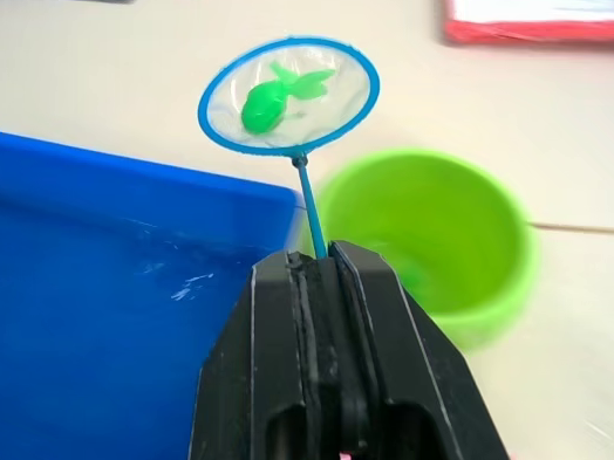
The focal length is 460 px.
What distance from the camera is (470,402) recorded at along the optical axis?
2.29 inches

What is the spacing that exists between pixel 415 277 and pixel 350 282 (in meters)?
0.206

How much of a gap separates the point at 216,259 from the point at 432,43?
0.997ft

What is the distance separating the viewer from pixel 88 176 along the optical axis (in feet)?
0.905

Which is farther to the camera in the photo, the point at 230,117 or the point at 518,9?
the point at 518,9

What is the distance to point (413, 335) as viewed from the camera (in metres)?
0.064

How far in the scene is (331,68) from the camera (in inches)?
7.73

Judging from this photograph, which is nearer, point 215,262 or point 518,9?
point 215,262

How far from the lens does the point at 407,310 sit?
0.068 meters

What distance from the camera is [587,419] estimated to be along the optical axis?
0.248m

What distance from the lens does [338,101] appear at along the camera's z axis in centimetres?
19.1

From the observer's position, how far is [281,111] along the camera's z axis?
7.42 inches

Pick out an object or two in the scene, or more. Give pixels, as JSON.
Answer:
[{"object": "lime green bucket", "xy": [432, 246]}, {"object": "net", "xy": [288, 95]}]

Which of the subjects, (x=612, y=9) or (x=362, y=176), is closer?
(x=362, y=176)

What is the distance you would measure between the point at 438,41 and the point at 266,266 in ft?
1.418

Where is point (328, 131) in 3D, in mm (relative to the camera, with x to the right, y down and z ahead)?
(9, -39, 186)

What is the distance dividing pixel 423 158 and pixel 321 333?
7.54 inches

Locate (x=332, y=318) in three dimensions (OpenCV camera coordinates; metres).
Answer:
(0.004, 0.013, 0.069)
